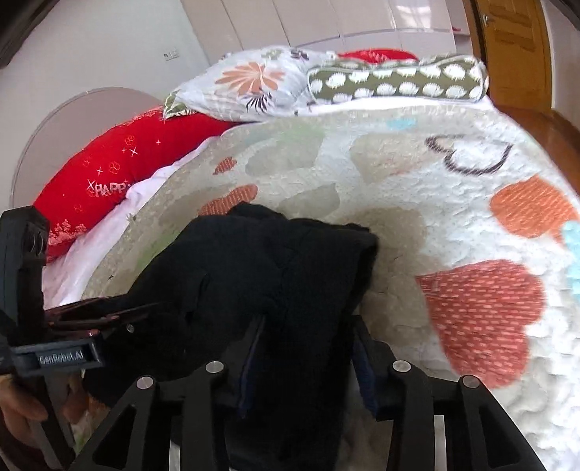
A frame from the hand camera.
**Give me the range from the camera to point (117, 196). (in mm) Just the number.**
622

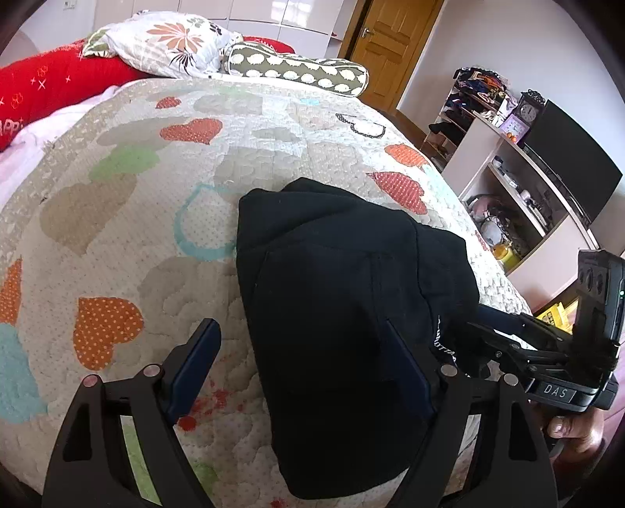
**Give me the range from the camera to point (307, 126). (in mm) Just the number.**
357

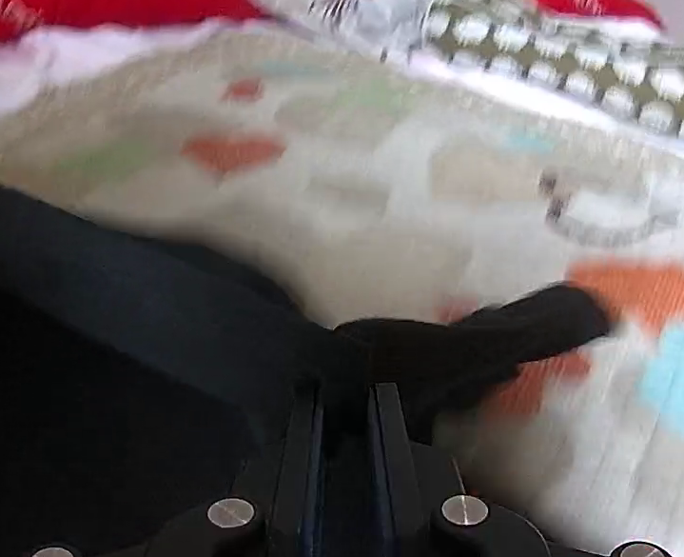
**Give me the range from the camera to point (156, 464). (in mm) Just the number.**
207

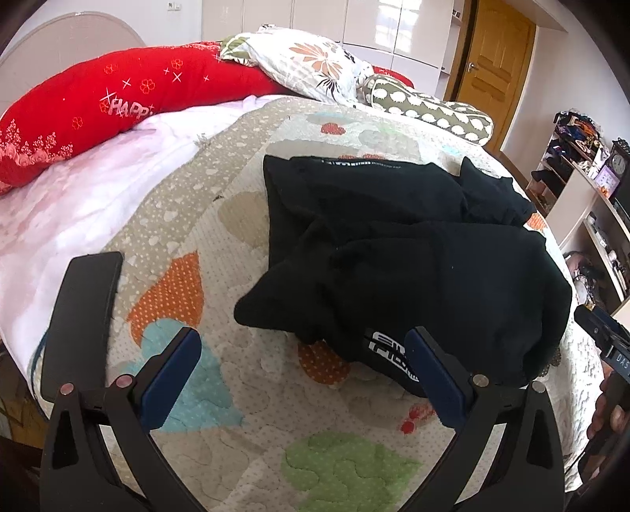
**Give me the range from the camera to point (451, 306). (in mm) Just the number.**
169

